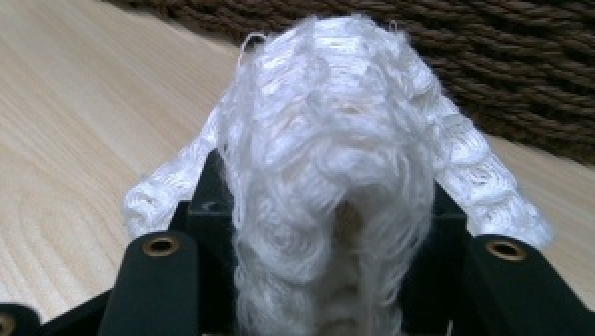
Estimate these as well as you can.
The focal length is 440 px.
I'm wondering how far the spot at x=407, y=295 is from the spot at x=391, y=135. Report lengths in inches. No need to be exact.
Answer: ~1 inch.
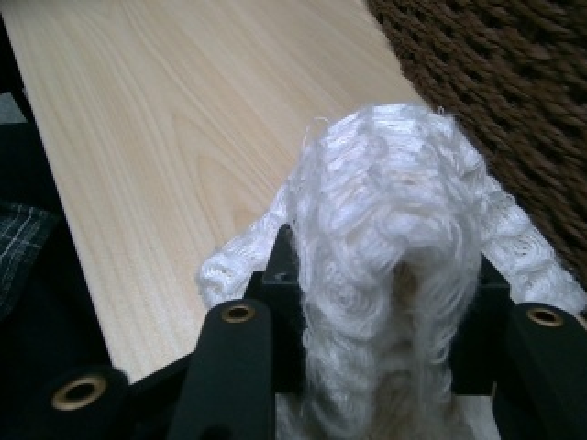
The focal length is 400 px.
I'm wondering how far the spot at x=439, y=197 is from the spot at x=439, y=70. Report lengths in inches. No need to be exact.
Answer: ~6 inches.
